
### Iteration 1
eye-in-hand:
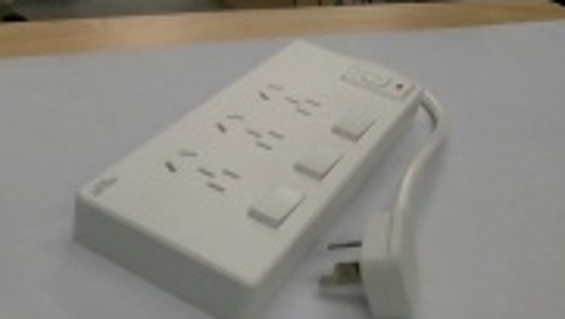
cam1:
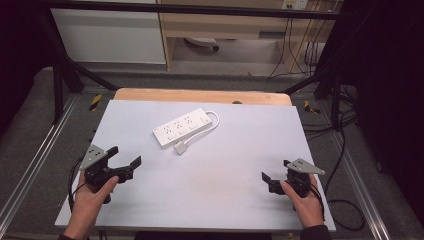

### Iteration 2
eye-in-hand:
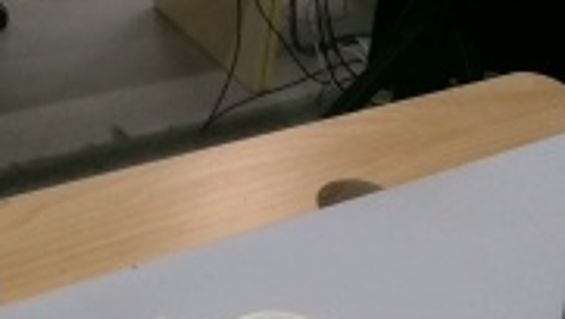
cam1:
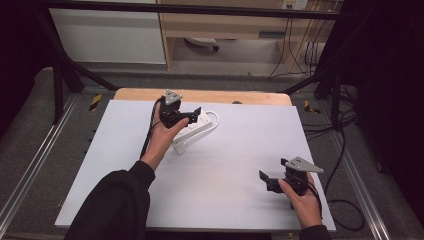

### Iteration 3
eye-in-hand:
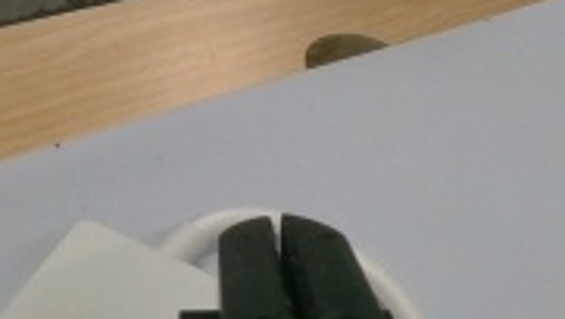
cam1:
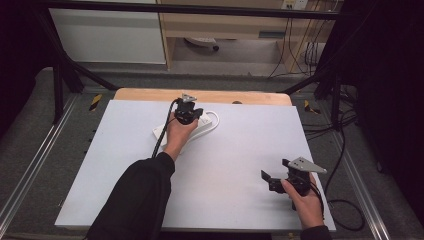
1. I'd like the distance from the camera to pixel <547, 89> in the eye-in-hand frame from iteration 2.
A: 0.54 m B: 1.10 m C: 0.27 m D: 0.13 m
A
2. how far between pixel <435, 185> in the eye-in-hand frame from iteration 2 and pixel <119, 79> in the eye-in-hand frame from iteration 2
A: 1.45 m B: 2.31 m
A
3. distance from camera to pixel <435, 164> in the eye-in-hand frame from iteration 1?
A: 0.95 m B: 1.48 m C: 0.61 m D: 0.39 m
D
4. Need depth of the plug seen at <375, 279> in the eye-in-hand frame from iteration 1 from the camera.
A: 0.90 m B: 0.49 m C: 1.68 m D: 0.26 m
D
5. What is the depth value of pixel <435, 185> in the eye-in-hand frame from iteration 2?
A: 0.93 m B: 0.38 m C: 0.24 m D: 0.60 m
B
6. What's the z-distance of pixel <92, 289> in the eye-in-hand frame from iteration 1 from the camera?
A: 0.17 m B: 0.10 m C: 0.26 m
C
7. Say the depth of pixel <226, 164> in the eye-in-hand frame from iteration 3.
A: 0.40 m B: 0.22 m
B
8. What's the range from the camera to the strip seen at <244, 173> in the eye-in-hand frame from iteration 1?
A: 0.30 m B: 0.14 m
A
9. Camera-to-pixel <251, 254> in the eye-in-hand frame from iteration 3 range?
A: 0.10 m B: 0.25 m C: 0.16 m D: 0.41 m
A
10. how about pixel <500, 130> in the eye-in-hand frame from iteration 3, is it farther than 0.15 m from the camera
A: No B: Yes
B
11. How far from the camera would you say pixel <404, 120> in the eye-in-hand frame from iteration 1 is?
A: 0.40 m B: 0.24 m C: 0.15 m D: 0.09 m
A
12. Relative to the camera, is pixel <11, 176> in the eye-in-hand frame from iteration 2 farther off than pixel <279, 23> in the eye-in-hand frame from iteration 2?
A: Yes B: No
B
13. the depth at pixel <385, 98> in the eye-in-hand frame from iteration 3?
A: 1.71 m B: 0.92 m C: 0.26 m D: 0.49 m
C
